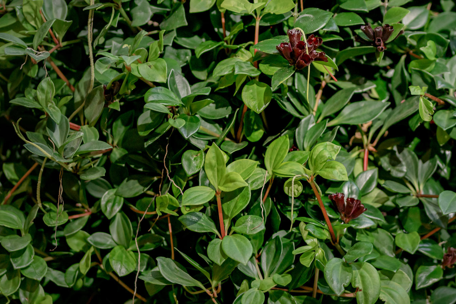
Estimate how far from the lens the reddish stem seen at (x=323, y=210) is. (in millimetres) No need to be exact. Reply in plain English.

The depth of the reddish stem seen at (x=323, y=210) is 332 mm.

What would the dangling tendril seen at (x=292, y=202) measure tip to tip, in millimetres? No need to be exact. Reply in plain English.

Measured end to end, the dangling tendril seen at (x=292, y=202) is approximately 33 mm.

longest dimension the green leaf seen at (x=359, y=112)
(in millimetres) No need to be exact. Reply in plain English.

The longest measurement of the green leaf seen at (x=359, y=112) is around 46 mm.

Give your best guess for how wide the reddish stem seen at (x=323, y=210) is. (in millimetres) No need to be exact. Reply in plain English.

A gripper closing on the reddish stem seen at (x=323, y=210) needs an opening of about 3 mm.

